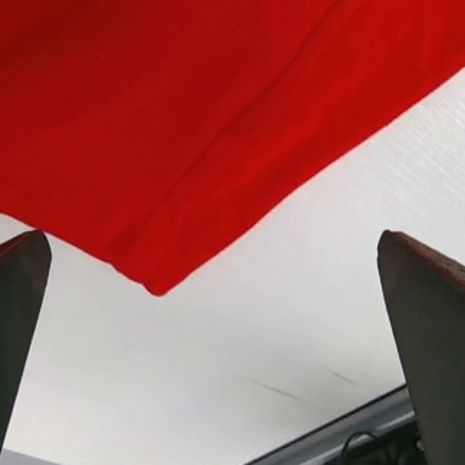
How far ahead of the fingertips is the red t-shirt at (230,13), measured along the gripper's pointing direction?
Roughly 98 mm
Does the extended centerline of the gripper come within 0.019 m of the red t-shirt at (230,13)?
Yes
